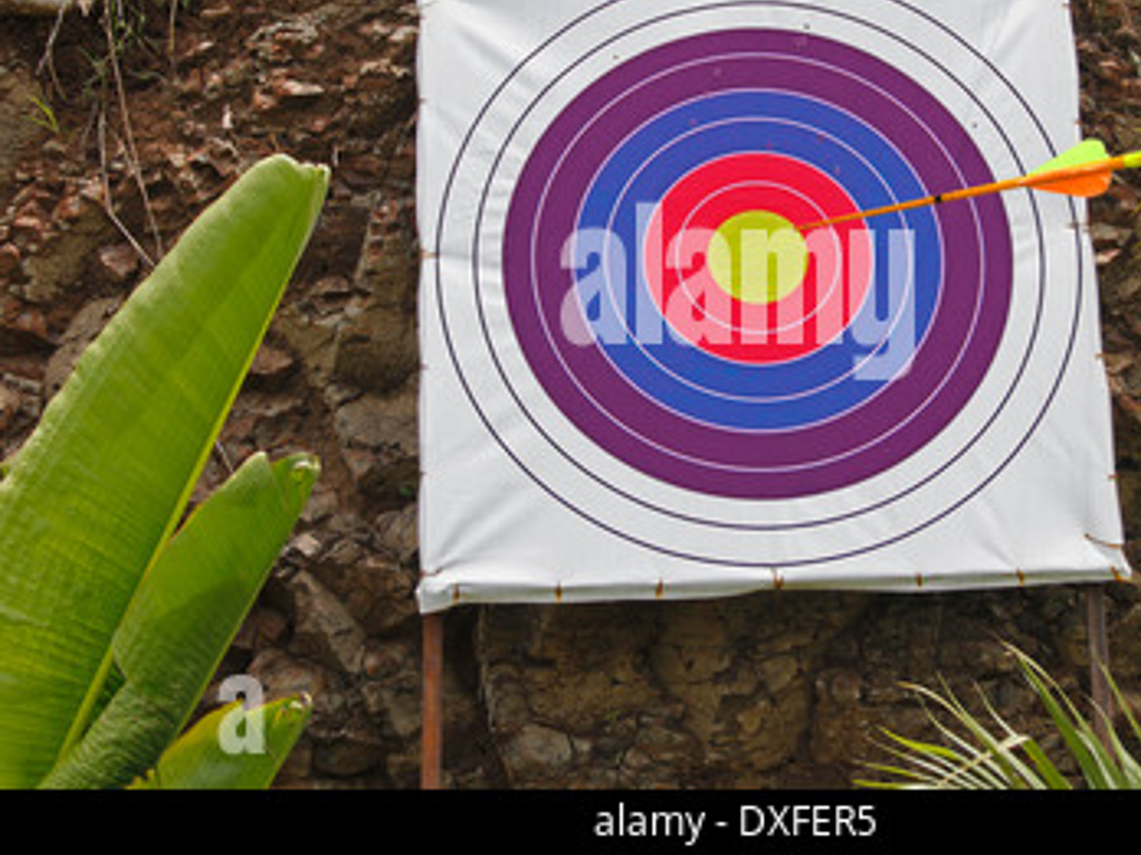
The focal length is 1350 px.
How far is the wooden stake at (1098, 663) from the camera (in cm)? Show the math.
Edges: (1095, 587), (1102, 740)
Real size ≈ 24.1 cm
Size in the image = √((1102 − 1095)² + (740 − 587)²) = 153 px
Distance from the camera = focal length × real size / size in the image = 1350 × 24.1 / 153 = 212.6 cm
